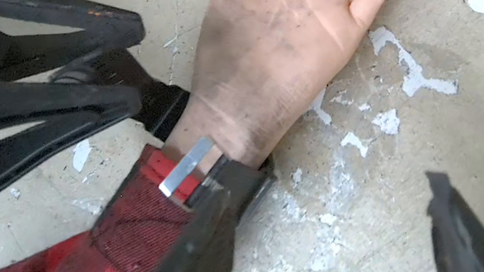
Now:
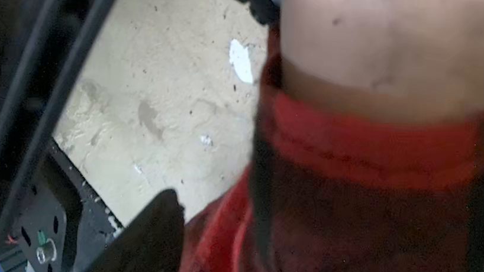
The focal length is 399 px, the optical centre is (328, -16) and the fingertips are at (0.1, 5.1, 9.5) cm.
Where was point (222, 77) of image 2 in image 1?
[62, 160]
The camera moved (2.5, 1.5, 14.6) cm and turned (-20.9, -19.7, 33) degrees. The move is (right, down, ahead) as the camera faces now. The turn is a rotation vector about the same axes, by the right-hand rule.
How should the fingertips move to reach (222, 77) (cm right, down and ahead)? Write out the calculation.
Same point in image 1: (62, 160)
Lens distortion: small, but non-square pixels can throw off triangulation
Depth by eye ~ 17.0 cm
Right of the camera ~ -4.5 cm
Down from the camera ~ 3.7 cm
From the fingertips = (right, down, depth) - fingertips = (-4.5, 3.7, 17.0) - (0.1, 5.1, 9.5) = (-4.6, -1.4, 7.5) cm
Between the fingers? no
